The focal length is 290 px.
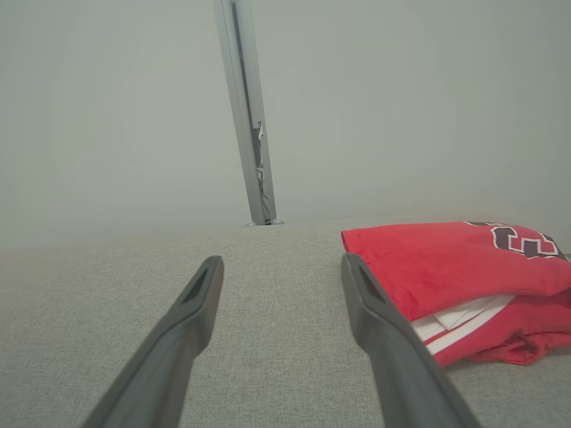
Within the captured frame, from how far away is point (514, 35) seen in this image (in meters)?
0.622

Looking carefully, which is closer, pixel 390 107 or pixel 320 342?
pixel 320 342

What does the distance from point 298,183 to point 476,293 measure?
57.9 cm

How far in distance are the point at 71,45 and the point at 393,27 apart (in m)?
0.698

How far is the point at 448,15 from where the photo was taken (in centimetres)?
61.5

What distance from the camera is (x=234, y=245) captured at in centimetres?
43.9

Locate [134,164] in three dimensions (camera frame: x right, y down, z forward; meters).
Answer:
(-0.393, -0.127, 0.763)

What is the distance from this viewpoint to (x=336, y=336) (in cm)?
26.5

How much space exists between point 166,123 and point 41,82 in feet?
1.003

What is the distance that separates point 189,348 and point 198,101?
0.718 m

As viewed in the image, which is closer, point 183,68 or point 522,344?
point 522,344

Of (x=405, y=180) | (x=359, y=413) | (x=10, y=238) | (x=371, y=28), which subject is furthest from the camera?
(x=10, y=238)

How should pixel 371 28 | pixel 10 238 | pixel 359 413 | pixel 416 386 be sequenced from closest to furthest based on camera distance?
pixel 416 386, pixel 359 413, pixel 371 28, pixel 10 238

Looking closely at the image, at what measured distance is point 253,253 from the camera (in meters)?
0.410

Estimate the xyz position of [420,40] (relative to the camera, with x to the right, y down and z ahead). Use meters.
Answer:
(0.278, -0.360, 0.635)

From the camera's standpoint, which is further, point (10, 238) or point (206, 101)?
point (10, 238)

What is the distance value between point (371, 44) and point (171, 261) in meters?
0.591

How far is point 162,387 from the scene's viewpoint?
5.9 centimetres

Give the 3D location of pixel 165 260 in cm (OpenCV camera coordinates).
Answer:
(-17.6, 6.7, 41.8)

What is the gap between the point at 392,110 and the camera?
0.692m

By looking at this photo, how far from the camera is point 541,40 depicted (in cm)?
62.1

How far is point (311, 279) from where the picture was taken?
34.3cm

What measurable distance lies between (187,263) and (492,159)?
739 millimetres
